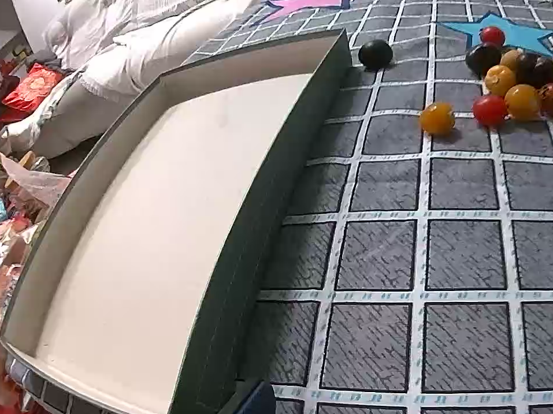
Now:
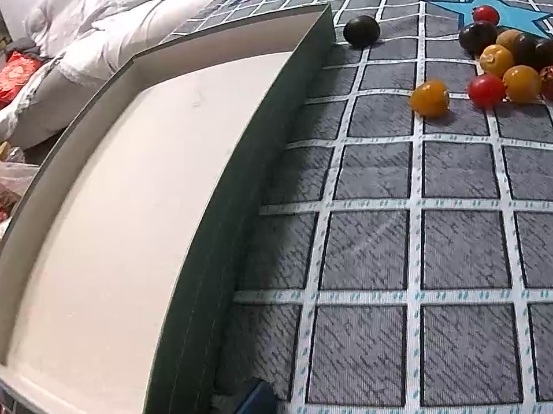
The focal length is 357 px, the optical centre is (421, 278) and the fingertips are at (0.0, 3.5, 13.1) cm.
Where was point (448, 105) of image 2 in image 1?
[454, 124]
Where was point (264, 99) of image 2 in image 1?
[286, 121]
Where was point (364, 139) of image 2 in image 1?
[378, 156]
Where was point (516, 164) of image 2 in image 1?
[516, 178]
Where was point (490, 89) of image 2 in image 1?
[492, 108]
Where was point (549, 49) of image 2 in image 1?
[550, 67]
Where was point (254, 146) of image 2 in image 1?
[277, 164]
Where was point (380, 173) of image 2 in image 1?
[391, 187]
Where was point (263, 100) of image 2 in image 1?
[285, 122]
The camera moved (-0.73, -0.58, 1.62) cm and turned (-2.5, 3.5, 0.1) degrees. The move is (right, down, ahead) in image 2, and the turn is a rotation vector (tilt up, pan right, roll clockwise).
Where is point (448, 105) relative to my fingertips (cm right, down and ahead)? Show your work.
Same point in image 1: (454, 124)
Lens distortion: significant, but it mostly cancels in the depth
Corrected for the turn = (454, 124) rotated by (2.5, -3.5, -0.1) degrees = (432, 106)
Shift in x = 432 − 448 = -16 px
Pixels from centre = 432 − 421 = 11 px
Depth = (focal length × move right − pixels from centre × move ahead) / shift = (357 × (-0.73) − 11 × 1.62) / (-16) = (-260.61 − 17.82) / (-16) = -278.43 / (-16) = 17.4 cm
Right of the camera ≈ 1.4 cm
Down from the camera ≈ -9.2 cm
Offset = (right, down, depth) − fingertips = (1.4, -9.2, 17.4) − (0.0, 3.5, 13.1) = (1.4, -12.7, 4.3) cm
Would the fingertips close on that exact spot? no
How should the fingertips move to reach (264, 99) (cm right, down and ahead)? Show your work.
Same point in image 1: (286, 121)
Lens distortion: too large to triangulate
Depth by eye ≈ 14.0 cm
Right of the camera ≈ -7.3 cm
Down from the camera ≈ -8.4 cm
Offset = (right, down, depth) − fingertips = (-7.3, -8.4, 14.0) − (0.0, 3.5, 13.1) = (-7.3, -11.9, 0.9) cm
Would the fingertips close on that exact spot? no
